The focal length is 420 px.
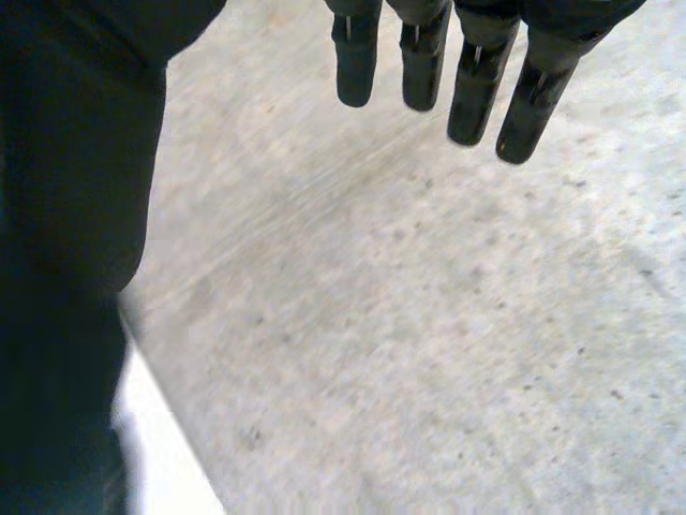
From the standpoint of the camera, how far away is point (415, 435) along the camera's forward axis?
1.584 feet

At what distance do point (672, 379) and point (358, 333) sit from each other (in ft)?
1.165

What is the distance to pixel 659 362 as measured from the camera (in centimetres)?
47.2

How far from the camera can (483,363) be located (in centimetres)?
49.0

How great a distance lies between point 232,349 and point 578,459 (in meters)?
0.416

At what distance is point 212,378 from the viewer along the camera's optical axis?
51.9cm

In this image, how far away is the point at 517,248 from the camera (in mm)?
512

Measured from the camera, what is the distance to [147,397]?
493 millimetres

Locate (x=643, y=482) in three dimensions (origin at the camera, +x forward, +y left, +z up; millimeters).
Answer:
(451, -328, -246)

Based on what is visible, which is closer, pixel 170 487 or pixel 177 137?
pixel 170 487

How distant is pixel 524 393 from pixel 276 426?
0.291 meters

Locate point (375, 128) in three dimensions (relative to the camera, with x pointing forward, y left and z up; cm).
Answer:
(56.1, -4.8, 16.7)

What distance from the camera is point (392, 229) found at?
0.532 m

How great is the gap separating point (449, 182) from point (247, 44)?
1.157 feet

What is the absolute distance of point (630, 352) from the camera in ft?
1.565

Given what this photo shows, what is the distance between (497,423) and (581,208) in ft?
0.906

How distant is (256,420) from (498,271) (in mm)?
341

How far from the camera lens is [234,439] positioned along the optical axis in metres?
0.502

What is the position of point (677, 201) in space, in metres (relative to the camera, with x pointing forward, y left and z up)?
(0.505, -0.409, 0.064)
